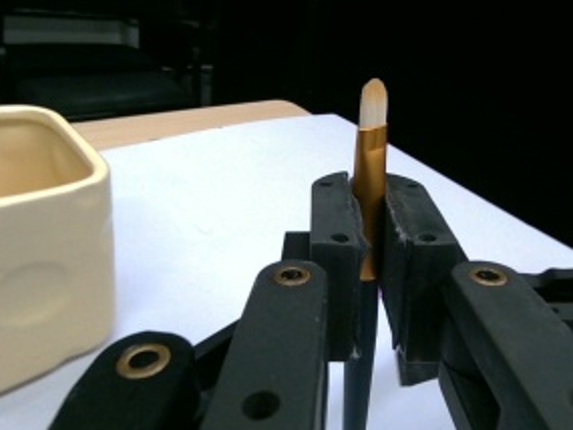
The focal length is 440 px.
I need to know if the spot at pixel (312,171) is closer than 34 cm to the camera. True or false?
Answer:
false
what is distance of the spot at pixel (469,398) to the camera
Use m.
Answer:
0.071
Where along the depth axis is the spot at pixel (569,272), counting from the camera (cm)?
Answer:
18.0
